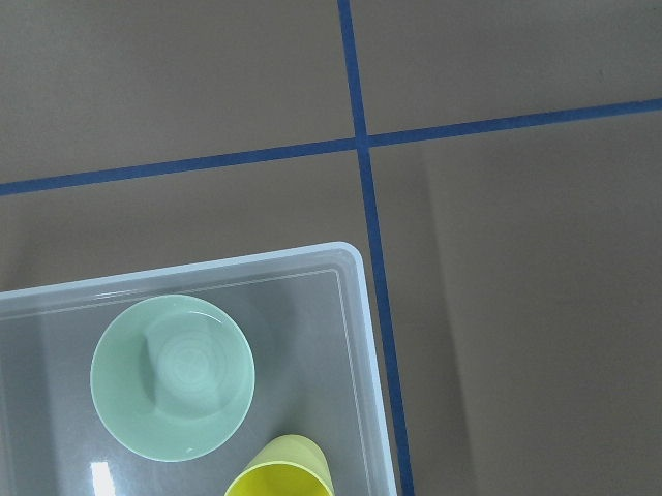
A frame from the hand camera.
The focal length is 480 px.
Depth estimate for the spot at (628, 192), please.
39.5 centimetres
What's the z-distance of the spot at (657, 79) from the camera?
39.9 centimetres
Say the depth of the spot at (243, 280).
39.3 centimetres
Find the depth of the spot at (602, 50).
40.0 centimetres
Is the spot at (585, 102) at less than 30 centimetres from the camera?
no
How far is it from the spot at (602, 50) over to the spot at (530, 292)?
21.3 centimetres
